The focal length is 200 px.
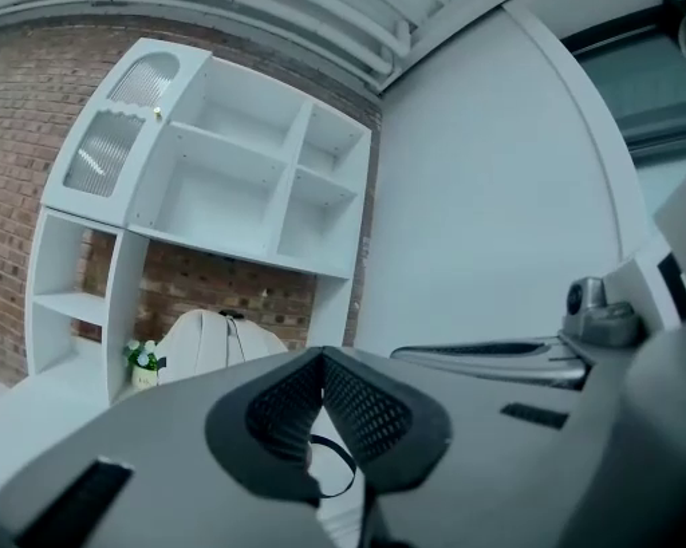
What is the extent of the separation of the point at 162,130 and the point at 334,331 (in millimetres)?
839

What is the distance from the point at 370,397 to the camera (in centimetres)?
7.6

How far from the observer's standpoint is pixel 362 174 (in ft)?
2.427

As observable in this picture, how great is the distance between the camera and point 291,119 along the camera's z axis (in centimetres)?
70.3

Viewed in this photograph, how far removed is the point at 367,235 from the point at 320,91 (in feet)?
3.097

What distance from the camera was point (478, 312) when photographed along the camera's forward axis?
622 millimetres

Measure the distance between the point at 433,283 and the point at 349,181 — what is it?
0.541 metres

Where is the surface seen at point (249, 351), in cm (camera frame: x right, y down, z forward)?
(-22.4, 19.6, 45.8)

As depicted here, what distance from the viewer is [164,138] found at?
0.362m

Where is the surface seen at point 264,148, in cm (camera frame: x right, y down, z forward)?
(-33.3, -54.2, 73.1)

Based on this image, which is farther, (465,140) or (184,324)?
(465,140)

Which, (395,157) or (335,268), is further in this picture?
(395,157)

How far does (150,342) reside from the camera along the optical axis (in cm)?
46.6

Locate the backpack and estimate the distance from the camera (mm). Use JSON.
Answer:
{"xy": [223, 339], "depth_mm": 437}

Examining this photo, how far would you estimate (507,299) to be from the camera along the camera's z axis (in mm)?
552

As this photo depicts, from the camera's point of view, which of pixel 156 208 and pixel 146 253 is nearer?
pixel 156 208

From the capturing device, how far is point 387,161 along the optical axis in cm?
110.9

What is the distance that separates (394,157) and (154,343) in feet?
4.631
